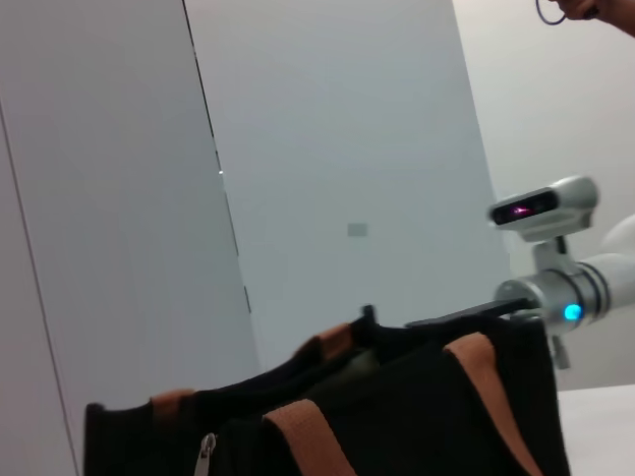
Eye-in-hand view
In this picture, how far from the camera is pixel (263, 202)? Roughly is fine.
98 centimetres, roughly.

Farther one, pixel (631, 418) or pixel (268, 213)?
Looks like pixel (268, 213).

Tell me the distance from the viewpoint to pixel (176, 90). Roughly is fine.
I'd estimate 91 centimetres.

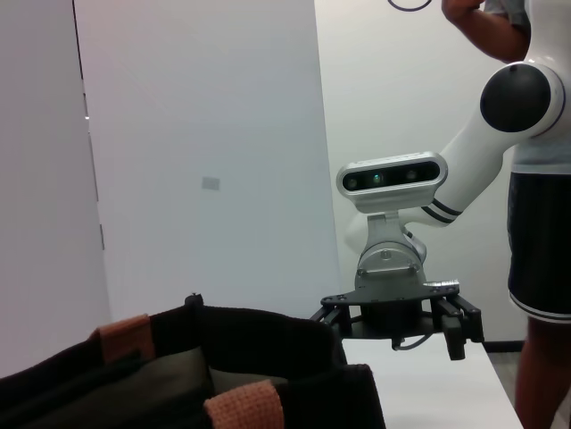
In this picture, how far from the camera is pixel (105, 231)? Roughly is fine.
94 centimetres, roughly.

Farther one, pixel (409, 76) or pixel (132, 209)?
Looks like pixel (409, 76).

Tell me the distance from the viewpoint to pixel (51, 82). Roughly is fine.
I'd estimate 83 centimetres.

